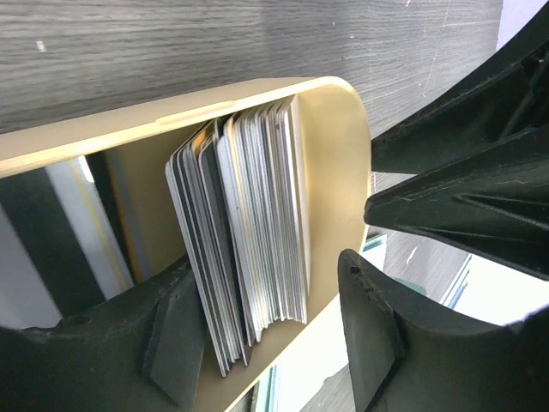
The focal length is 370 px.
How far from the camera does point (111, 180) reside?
0.368ft

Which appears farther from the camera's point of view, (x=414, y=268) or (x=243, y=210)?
(x=414, y=268)

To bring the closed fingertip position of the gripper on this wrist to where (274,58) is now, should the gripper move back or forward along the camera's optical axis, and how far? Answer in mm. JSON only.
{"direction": "forward", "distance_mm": 24}

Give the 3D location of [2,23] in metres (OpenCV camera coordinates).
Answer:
(-0.069, -0.046, 0.094)

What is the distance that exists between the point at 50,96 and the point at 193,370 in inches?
3.52

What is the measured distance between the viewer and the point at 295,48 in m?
0.183

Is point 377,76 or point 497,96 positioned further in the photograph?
point 377,76

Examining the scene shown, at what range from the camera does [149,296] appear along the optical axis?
9.0 cm

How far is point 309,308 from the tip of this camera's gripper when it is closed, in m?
0.039

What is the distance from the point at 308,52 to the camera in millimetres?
192

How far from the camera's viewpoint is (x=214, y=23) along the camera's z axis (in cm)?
14.4

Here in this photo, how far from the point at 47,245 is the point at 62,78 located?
0.158 feet

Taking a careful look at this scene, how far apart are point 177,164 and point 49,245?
4.1 cm

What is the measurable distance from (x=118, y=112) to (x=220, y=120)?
0.099 feet

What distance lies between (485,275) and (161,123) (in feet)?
2.478

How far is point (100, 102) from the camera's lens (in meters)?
0.117

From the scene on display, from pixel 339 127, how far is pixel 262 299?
8.3 centimetres

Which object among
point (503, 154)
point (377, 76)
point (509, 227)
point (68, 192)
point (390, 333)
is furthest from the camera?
point (377, 76)

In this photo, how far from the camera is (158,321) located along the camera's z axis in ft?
0.262

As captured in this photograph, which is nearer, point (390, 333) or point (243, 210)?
point (390, 333)

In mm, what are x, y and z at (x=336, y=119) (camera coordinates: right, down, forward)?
(28, -38, 165)

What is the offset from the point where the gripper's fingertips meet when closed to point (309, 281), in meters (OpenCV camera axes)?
(0.017, 0.017, 0.027)

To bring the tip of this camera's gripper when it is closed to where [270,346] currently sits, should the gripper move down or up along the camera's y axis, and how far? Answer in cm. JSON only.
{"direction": "down", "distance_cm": 3.9}

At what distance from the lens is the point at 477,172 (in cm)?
12.6

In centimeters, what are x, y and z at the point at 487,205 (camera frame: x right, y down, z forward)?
(7.9, 0.0, 13.5)

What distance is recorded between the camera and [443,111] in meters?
0.154

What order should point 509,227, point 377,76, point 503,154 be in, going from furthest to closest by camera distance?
point 377,76 > point 509,227 > point 503,154
